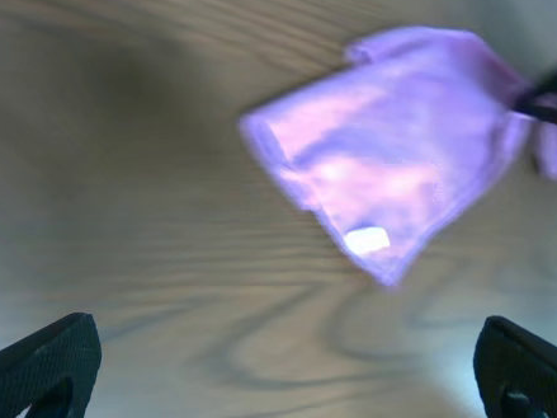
Give the small white label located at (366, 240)'s location relative to the fingertip point as (x, y, z) in cm; axes follow the camera with x forward, y left, z up.
(26.3, -7.3, -1.0)
